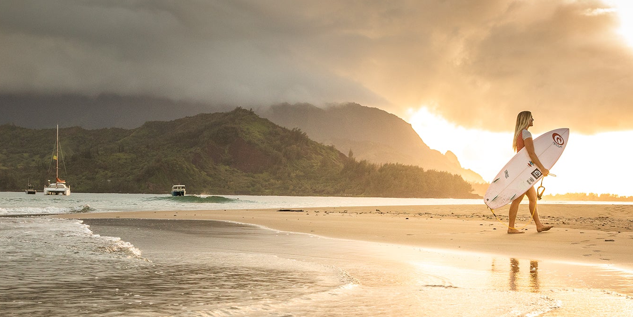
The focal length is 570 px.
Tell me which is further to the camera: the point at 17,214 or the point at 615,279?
the point at 17,214

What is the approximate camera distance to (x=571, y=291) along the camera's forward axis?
7.40 meters

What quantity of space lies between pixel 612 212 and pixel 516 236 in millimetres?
16940

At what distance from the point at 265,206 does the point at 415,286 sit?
56.3 metres

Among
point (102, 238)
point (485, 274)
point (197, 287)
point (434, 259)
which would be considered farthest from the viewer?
point (102, 238)

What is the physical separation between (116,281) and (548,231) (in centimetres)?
1367

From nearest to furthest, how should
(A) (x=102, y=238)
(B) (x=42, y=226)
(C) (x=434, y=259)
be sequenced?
(C) (x=434, y=259) < (A) (x=102, y=238) < (B) (x=42, y=226)

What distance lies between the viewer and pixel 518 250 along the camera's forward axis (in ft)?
42.5

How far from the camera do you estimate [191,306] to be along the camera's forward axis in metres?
6.13

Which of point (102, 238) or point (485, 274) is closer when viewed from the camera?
point (485, 274)

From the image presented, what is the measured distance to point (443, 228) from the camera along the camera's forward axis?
68.2ft

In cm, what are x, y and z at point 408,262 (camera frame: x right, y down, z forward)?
(171, 194, 1066)

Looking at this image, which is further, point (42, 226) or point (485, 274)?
point (42, 226)

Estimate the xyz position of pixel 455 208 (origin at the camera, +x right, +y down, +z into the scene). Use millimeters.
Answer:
(10148, 3653, 41999)

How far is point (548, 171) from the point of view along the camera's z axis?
16709mm

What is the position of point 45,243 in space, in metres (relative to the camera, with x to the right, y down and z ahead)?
(-6.66, 2.09, 13.97)

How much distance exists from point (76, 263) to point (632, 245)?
12.4 meters

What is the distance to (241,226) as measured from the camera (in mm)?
23311

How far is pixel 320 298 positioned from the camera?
6.75 metres

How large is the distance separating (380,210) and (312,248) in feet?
97.8

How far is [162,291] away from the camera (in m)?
7.14

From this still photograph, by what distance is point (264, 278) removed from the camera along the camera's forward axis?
331 inches

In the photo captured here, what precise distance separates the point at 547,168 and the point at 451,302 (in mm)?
12701
